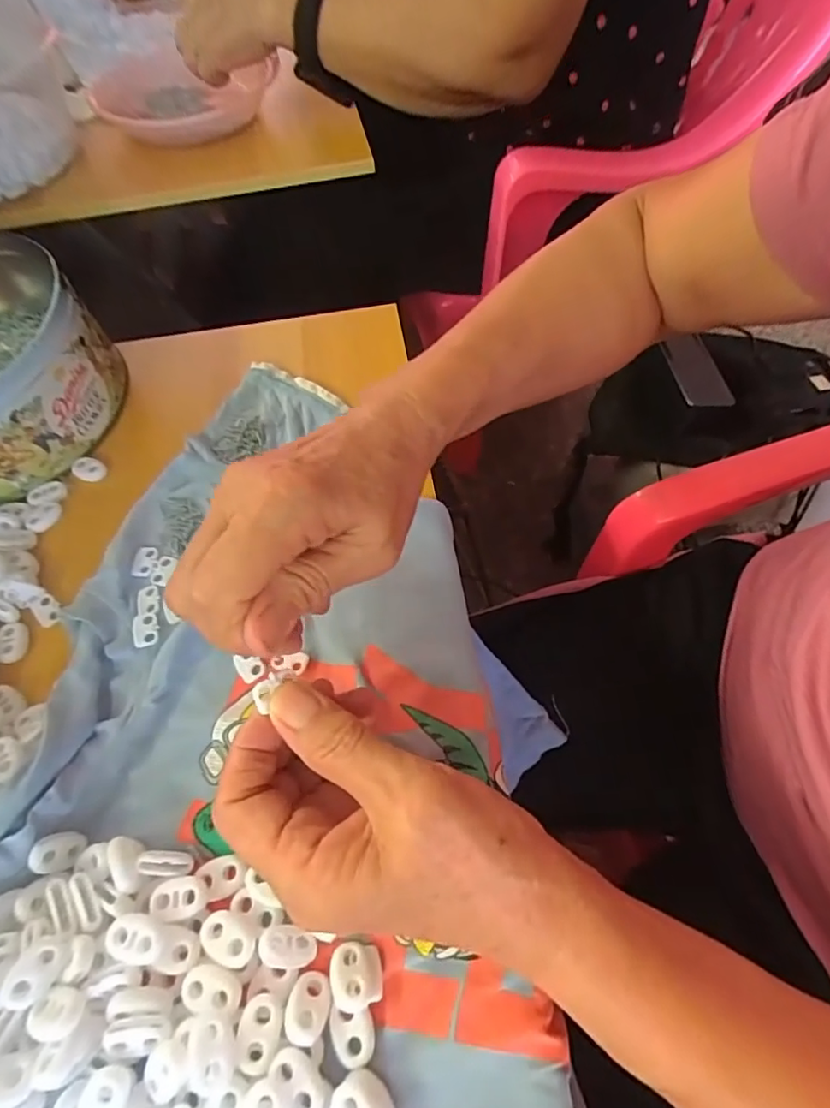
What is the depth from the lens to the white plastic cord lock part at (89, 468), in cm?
36.4
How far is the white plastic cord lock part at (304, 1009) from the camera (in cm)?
20.6
